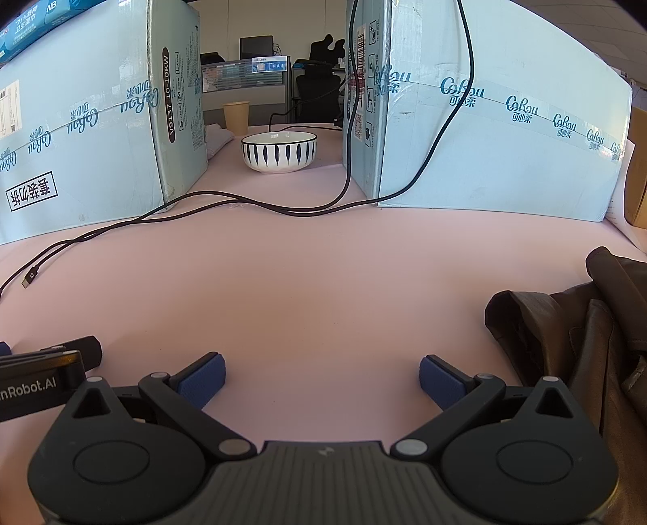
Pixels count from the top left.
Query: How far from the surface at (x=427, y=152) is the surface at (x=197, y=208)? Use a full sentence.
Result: A string stretched from the surface at (x=197, y=208) to the surface at (x=427, y=152) would measure 24.7 cm.
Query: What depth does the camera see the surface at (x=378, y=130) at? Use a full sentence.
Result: From the lens, the surface at (x=378, y=130) is about 25.4 cm away.
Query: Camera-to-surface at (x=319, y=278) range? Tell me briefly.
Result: The depth of the surface at (x=319, y=278) is 20.6 cm.
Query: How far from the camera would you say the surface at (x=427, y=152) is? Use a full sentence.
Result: From the viewpoint of this photo, the surface at (x=427, y=152) is 26.9 cm away.
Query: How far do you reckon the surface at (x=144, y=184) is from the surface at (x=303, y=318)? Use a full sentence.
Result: As the crow flies, the surface at (x=144, y=184) to the surface at (x=303, y=318) is 24.0 cm.
